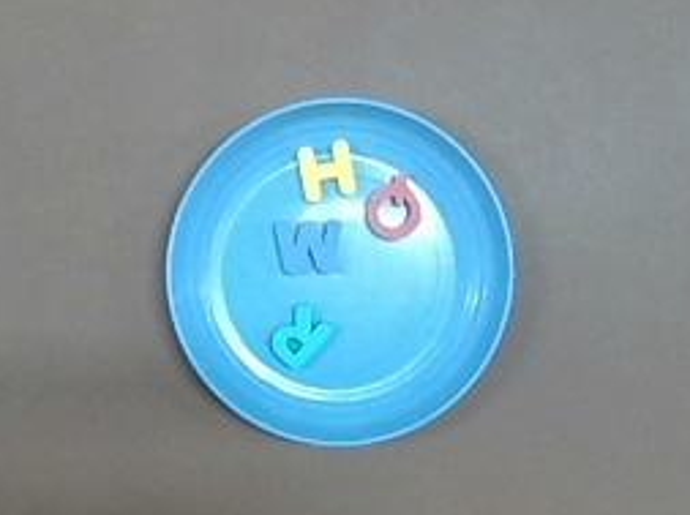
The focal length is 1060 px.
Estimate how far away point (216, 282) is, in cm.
61.8
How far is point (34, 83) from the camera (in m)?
0.613
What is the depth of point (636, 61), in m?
0.606
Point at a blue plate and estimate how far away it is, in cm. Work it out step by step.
Position in the image: (342, 254)
Opposite edges: (339, 99), (339, 445)
Size in the image = 445 - 99 = 346 px
Physical size ~ 19.8 cm
Distance from the camera = focal length * physical size / size in the image = 1060 * 19.8 / 346 = 60.7 cm
